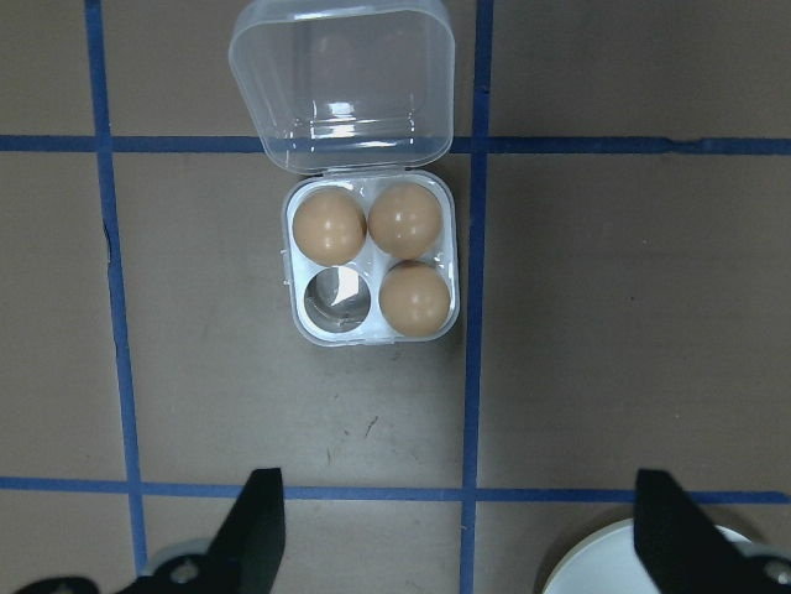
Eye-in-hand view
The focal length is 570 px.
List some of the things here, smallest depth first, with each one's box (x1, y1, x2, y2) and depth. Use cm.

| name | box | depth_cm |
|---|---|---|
| brown egg | [293, 188, 366, 266] | 31.3 |
| brown egg | [368, 183, 442, 260] | 31.3 |
| brown egg | [379, 262, 450, 337] | 32.0 |
| clear plastic egg carton | [283, 170, 460, 346] | 37.1 |
| white plate | [544, 520, 749, 594] | 40.6 |

